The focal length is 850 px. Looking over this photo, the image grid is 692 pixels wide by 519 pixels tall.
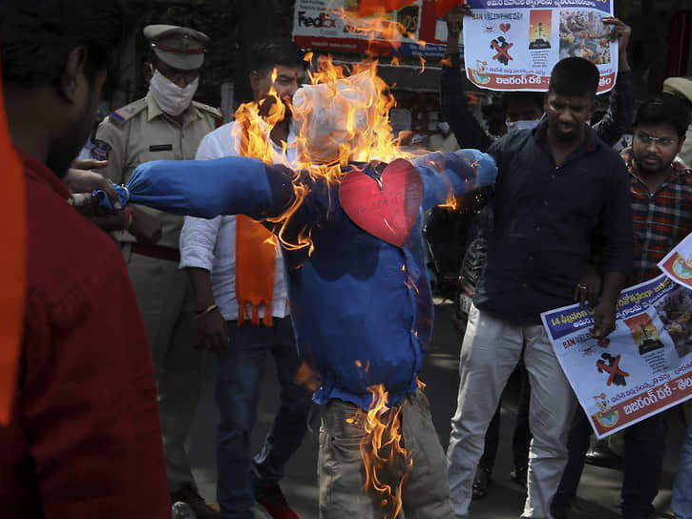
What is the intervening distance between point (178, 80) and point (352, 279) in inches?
83.4

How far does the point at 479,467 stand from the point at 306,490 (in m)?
1.00

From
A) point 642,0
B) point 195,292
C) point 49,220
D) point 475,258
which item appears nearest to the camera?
point 49,220

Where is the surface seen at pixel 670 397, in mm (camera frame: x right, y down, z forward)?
(1595, 678, 4181)

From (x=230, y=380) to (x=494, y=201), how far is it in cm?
154

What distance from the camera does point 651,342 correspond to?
13.9 ft

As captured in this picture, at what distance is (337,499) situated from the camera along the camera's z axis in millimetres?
2953

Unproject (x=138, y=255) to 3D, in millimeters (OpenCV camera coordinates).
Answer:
(-1049, -22, 4321)

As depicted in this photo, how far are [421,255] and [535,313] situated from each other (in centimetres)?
118

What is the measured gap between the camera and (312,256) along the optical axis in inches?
114

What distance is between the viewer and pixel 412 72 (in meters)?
14.0

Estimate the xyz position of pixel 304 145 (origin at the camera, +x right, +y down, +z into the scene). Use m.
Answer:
(-0.14, -0.40, 2.97)

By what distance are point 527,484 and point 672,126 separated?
200cm

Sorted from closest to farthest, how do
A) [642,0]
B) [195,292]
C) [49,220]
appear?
[49,220] < [195,292] < [642,0]

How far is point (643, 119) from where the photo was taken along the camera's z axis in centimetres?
431

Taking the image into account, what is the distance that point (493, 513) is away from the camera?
4.56 m

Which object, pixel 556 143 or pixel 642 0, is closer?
pixel 556 143

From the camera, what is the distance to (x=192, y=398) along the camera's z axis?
4472mm

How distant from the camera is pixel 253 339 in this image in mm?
4080

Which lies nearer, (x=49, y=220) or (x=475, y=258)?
(x=49, y=220)

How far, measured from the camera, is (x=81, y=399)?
3.71ft

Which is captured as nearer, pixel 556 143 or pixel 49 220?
pixel 49 220

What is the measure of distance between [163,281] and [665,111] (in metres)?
2.66
